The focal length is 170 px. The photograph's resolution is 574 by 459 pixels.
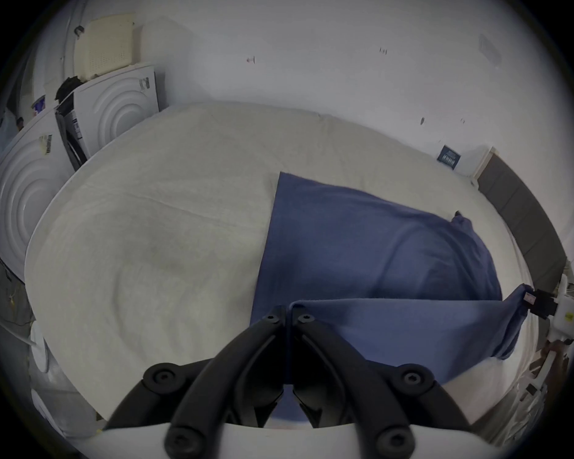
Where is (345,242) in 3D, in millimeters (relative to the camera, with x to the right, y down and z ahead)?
(86, 19, 247)

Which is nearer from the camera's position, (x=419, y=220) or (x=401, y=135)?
(x=419, y=220)

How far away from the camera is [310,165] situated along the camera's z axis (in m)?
0.366

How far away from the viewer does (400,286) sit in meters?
0.214

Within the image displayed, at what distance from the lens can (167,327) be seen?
0.144 m

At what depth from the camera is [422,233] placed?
0.292m

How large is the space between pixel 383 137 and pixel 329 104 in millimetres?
331

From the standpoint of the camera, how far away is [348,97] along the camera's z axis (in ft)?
2.285

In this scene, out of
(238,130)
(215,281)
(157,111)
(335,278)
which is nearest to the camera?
(215,281)

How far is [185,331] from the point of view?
146 millimetres

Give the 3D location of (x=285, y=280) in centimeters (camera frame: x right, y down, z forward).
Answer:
(-0.1, 6.1, 20.0)

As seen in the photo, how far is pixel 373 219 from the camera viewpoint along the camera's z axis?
286 millimetres

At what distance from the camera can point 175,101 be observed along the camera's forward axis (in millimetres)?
807

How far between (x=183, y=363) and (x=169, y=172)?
0.344 metres

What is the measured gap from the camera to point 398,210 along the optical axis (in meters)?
0.318

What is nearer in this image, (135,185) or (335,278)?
(335,278)

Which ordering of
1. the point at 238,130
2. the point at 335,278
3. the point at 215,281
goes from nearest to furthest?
the point at 215,281 → the point at 335,278 → the point at 238,130

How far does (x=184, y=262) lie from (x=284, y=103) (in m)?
0.942

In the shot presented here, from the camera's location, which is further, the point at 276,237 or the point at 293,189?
the point at 293,189

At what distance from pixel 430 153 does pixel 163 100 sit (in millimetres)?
1808

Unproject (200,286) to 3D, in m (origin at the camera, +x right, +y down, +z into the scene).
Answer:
(-0.101, 0.066, 0.181)

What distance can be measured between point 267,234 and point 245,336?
17.2cm

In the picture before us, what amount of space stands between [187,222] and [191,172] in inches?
5.36
